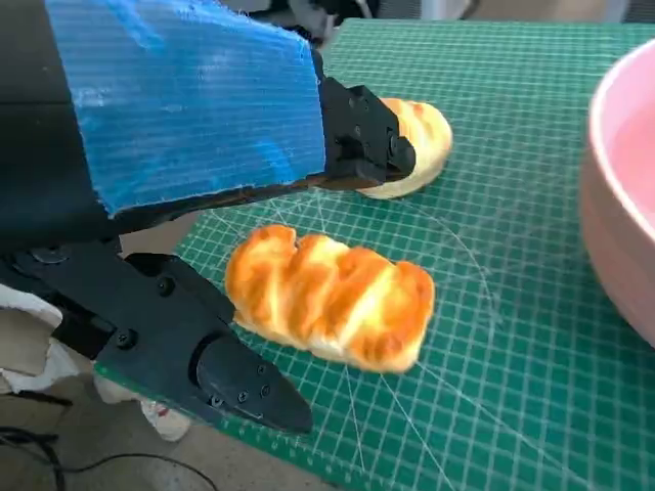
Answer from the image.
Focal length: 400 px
**Question:** Estimate the braided golden bread @ <319, 296>'s real width, not how big it looks in the image. No need to be exact. Spell it out.
**Answer:** Six centimetres

**Question:** Let me know the length of the braided golden bread @ <319, 296>. No need to be exact. Spell it out.
**Answer:** Eleven centimetres

**Question:** Looking at this photo, what's the depth of the soft golden bread roll @ <424, 125>? No need to be exact. Spell it out.
**Answer:** Twenty-five centimetres

**Question:** Distance of the bowl @ <612, 115> from the lens? No need to be exact. Spell it out.
**Answer:** Nineteen centimetres

**Question:** How far off is the braided golden bread @ <319, 296> from whoever took this picture? No need to be exact. Spell it out.
**Answer:** Nineteen centimetres

